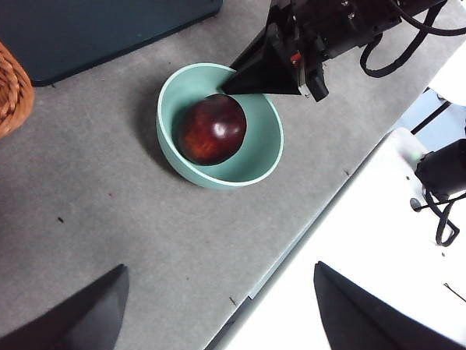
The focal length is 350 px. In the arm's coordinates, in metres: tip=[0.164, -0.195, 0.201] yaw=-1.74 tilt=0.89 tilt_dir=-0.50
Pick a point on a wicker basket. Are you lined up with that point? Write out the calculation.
Wicker basket: at (1, 97)
Going straight down, the gripper lands at: (136, 324)
Error right in the image ≈ -0.115 m
Error up in the image ≈ 0.134 m
Image right, in the arm's axes = (cos(yaw), sin(yaw)) = (cos(-1.74), sin(-1.74)) = (-0.168, -0.986)
Image up, in the arm's axes = (-sin(yaw), cos(yaw)) = (0.986, -0.168)
Move = error right * image right + error up * image up = -0.115 * (-0.168, -0.986) + 0.134 * (0.986, -0.168) = (0.151, 0.091) m
Goal = tip + move = (0.164, -0.195) + (0.151, 0.091) = (0.315, -0.104) m
Length of the move = sqrt(0.151^2 + 0.091^2) = 0.176 m
Lined up (within 0.02 m)? 0.176 >= 0.02, so no
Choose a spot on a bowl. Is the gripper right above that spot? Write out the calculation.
Bowl: at (198, 81)
Going straight down, the gripper lands at: (136, 324)
Error right in the image ≈ 0.027 m
Error up in the image ≈ 0.212 m
Image right, in the arm's axes = (cos(yaw), sin(yaw)) = (cos(-1.74), sin(-1.74)) = (-0.168, -0.986)
Image up, in the arm's axes = (-sin(yaw), cos(yaw)) = (0.986, -0.168)
Move = error right * image right + error up * image up = 0.027 * (-0.168, -0.986) + 0.212 * (0.986, -0.168) = (0.204, -0.062) m
Goal = tip + move = (0.164, -0.195) + (0.204, -0.062) = (0.368, -0.257) m
Length of the move = sqrt(0.204^2 + (-0.062)^2) = 0.213 m
Lined up (within 0.02 m)? 0.213 >= 0.02, so no
